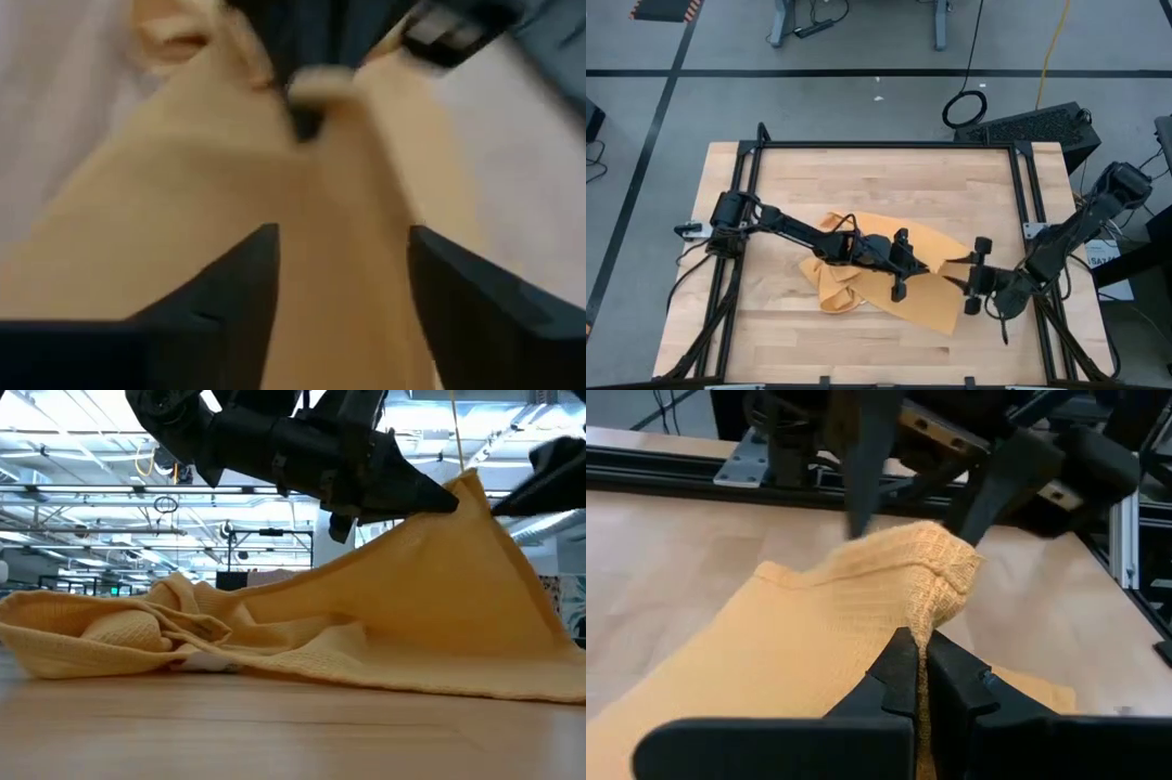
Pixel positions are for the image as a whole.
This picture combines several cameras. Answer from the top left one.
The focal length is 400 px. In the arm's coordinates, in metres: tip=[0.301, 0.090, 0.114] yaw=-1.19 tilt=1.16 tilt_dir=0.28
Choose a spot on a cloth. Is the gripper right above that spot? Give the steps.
Cloth: at (221, 181)
Where the gripper would land: (269, 388)
Offset right in the picture ≈ -0.044 m
Offset up in the picture ≈ 0.127 m
Picture right, in the arm's axes = (cos(yaw), sin(yaw)) = (cos(-1.19), sin(-1.19)) = (0.372, -0.928)
Picture up, in the arm's axes = (-sin(yaw), cos(yaw)) = (0.928, 0.372)
Move = offset right × picture right + offset up × picture up = -0.044 × (0.372, -0.928) + 0.127 × (0.928, 0.372) = (0.101, 0.088) m
New position = tip + move = (0.301, 0.090) + (0.101, 0.088) = (0.402, 0.178) m
Length of the move = √(0.101² + 0.088²) = 0.134 m
Lined up (within 0.02 m)? 0.134 ≥ 0.02, so no
